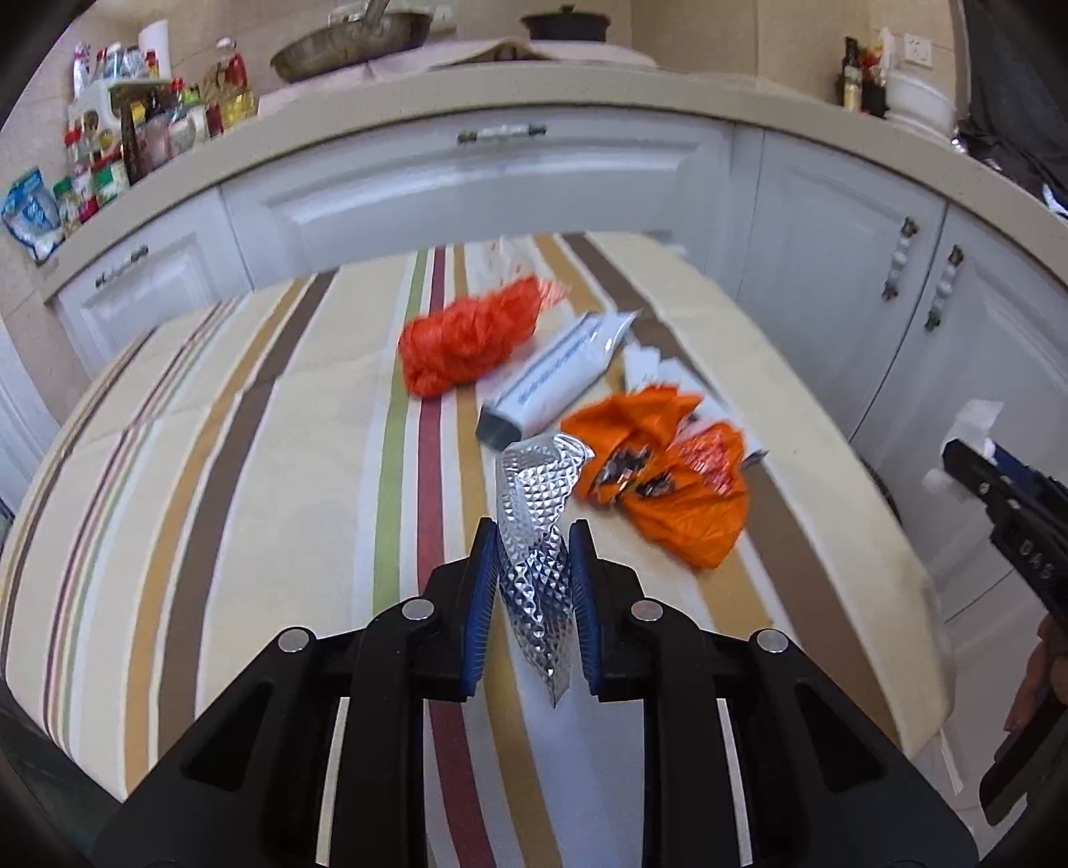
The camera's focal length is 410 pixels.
I'm about to grab the white tube. How wide is it?
=> 3.3 cm
please estimate depth for the striped tablecloth at (266, 468)
=> 20.4 cm
Locate an orange wrapper with one point.
=> (668, 488)
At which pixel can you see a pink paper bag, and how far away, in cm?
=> not in the image
